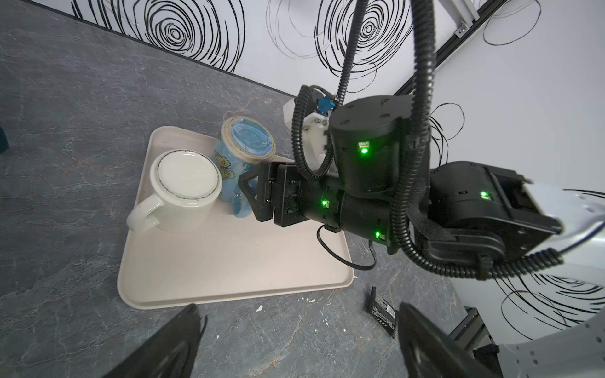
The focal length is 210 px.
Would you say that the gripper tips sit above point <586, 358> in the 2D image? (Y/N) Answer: Y.
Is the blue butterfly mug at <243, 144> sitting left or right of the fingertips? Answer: My answer: left.
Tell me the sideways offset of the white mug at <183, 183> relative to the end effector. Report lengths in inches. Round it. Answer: Around 6 in left.
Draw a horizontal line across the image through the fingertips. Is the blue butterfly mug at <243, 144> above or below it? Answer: The blue butterfly mug at <243, 144> appears above the fingertips in the image.
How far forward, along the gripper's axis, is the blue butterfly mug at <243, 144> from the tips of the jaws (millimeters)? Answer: Still 232 mm.
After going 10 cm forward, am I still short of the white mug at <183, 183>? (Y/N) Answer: Y
